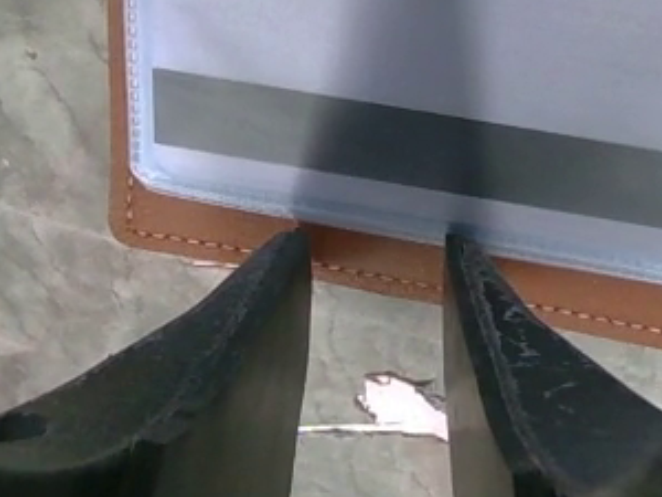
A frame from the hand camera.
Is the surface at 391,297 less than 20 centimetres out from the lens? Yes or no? Yes.
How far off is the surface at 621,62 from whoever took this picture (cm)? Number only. 12.3
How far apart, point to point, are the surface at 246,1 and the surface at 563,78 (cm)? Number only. 4.5
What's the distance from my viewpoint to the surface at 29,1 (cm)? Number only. 15.0
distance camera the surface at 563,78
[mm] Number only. 126
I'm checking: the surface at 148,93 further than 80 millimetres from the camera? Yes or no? Yes.
